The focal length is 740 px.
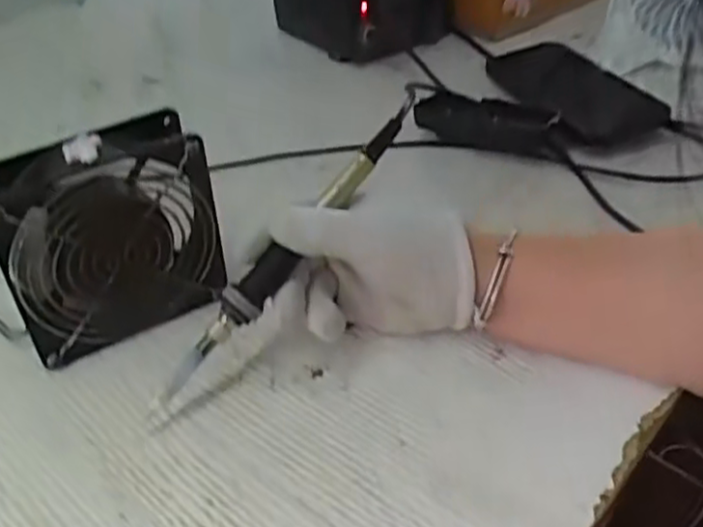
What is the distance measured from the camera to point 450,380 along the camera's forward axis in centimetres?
41.3

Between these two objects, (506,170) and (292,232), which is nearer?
(292,232)

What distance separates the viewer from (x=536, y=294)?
400 millimetres

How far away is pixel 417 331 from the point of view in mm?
431

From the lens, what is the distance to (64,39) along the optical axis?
59.3 centimetres

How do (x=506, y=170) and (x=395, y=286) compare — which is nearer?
(x=395, y=286)

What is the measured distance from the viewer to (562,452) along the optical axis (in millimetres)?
387

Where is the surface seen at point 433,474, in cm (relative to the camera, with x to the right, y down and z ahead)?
(4.1, 10.5, 37.2)

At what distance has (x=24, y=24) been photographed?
588 mm

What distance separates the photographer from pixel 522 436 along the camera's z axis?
1.291 feet

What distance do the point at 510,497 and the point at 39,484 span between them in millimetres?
234

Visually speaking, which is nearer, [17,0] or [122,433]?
[122,433]

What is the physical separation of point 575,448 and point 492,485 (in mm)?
51

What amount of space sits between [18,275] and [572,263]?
290 mm

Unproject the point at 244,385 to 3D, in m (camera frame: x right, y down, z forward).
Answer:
(-0.060, 0.068, 0.413)

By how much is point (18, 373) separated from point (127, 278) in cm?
8.5

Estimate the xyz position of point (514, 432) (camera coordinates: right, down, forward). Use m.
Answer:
(0.086, 0.089, 0.394)

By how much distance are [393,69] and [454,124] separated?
0.480ft

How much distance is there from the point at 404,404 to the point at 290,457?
67 millimetres

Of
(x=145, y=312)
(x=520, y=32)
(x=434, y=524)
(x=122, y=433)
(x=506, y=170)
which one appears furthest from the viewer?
(x=520, y=32)

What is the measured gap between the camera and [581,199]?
22.35 inches

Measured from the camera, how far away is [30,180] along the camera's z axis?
0.35 meters

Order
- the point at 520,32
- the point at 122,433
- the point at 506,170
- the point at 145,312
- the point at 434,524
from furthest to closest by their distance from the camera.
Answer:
the point at 520,32, the point at 506,170, the point at 145,312, the point at 122,433, the point at 434,524
